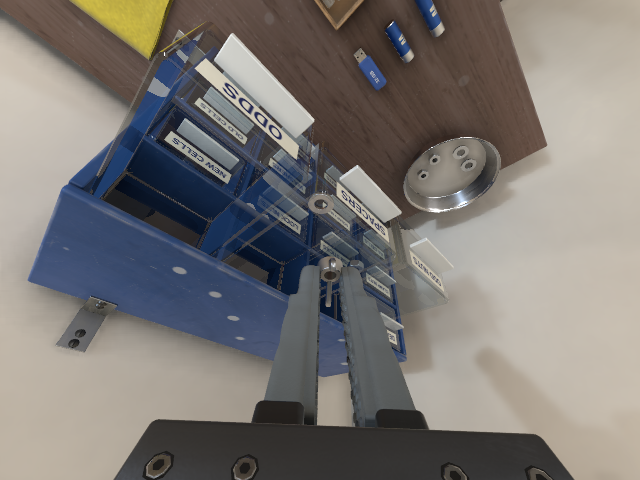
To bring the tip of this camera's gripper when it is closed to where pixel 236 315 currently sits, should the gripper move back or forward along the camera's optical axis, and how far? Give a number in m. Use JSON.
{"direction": "forward", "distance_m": 0.110}

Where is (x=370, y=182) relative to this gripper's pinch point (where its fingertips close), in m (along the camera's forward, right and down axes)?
(0.018, 0.029, -0.064)

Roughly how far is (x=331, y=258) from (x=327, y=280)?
2.1 cm

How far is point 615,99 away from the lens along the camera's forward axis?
1.469 feet

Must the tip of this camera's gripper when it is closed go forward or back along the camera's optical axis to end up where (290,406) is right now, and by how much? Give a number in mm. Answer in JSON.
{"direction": "back", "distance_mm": 100}

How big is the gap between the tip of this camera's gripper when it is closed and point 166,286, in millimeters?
160

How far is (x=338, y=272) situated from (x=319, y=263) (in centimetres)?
1.3

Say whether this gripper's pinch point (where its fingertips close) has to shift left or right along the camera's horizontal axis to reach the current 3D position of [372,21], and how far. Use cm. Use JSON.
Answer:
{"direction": "right", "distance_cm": 5.8}

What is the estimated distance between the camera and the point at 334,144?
1.475 feet

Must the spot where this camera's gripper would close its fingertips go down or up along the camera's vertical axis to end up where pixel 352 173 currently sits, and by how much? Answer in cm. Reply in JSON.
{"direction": "up", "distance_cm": 6.9}

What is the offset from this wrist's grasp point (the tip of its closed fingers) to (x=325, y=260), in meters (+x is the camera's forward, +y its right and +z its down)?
(-0.005, -0.003, -0.012)

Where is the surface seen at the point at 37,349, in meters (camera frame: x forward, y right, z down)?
(0.243, -0.259, 0.100)

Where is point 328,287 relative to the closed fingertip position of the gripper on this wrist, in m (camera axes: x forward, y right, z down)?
(-0.003, -0.001, 0.005)

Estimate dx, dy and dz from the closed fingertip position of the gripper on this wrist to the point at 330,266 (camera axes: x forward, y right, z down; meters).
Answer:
(-0.023, 0.000, -0.010)

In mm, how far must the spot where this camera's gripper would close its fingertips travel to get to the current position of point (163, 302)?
190

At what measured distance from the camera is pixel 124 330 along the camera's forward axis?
0.30 m

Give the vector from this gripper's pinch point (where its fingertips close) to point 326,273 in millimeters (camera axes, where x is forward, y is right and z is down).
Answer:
(0, -2, -3)

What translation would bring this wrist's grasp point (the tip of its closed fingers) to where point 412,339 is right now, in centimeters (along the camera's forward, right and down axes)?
(31.7, 16.3, 15.7)

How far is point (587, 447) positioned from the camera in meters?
0.29
